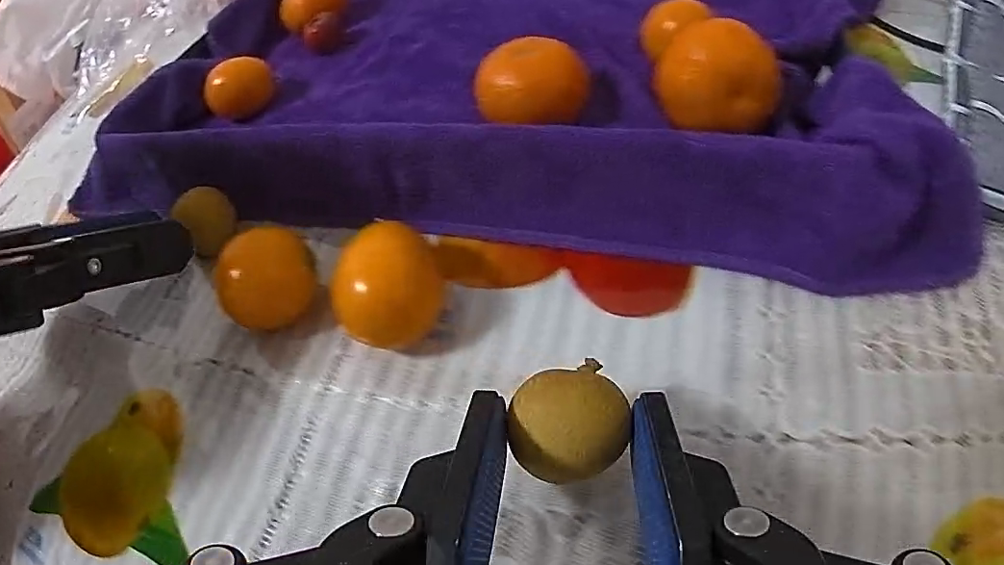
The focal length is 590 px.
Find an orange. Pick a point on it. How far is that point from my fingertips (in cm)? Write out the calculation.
Where the fingertips would meet: pixel (573, 422), depth ≈ 12.9 cm
Orange: pixel (527, 79), depth ≈ 19.8 cm
Forward = object depth − fingertip depth = 19.8 − 12.9 = 6.9 cm
Right of the fingertips ≈ -1.5 cm
Down from the fingertips ≈ -9.9 cm
Distance = √(forward² + right² + down²) = √(6.9² + (-1.5)² + (-9.9)²) = 12.2 cm
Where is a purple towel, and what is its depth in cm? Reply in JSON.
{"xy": [858, 196], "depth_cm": 14.5}
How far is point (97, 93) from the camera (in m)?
0.32
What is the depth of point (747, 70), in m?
0.18
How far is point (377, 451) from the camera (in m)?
0.14
